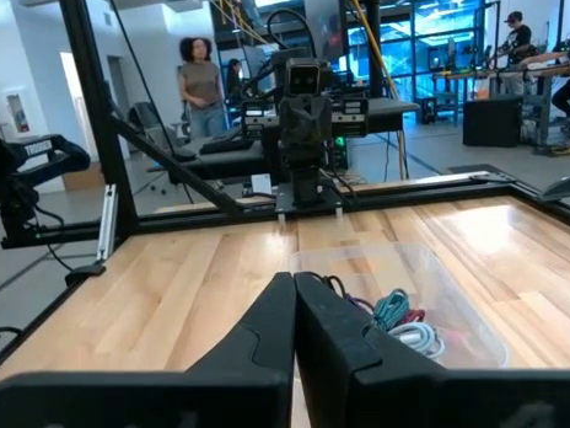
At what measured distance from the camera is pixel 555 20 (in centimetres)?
434.9

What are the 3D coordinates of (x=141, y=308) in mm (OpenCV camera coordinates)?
(-186, 122, 504)

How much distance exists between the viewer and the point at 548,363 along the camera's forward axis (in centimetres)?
34.5

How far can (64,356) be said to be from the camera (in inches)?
16.51

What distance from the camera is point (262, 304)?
0.084 m

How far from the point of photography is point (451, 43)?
473.9cm

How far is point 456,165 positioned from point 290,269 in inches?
140.97

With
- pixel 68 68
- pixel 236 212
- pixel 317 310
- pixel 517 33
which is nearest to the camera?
pixel 317 310

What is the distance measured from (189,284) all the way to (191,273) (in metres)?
0.033

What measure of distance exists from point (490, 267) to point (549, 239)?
0.124 m

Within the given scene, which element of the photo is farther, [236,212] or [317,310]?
[236,212]

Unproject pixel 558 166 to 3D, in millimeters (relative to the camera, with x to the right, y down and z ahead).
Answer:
(2218, -383, 3381)

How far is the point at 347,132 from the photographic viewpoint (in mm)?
605

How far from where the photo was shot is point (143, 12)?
4.434 meters

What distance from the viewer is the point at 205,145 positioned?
124.6cm

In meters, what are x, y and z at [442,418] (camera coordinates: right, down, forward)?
(0.015, 0.020, 0.040)

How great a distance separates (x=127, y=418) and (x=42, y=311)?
58.7cm

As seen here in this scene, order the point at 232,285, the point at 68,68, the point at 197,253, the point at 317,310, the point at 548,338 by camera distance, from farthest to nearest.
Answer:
the point at 68,68, the point at 197,253, the point at 232,285, the point at 548,338, the point at 317,310

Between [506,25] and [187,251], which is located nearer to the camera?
[187,251]

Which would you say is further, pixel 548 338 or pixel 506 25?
pixel 506 25

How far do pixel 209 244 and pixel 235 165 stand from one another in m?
0.521

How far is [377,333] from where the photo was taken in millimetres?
71

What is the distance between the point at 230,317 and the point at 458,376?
0.443 meters
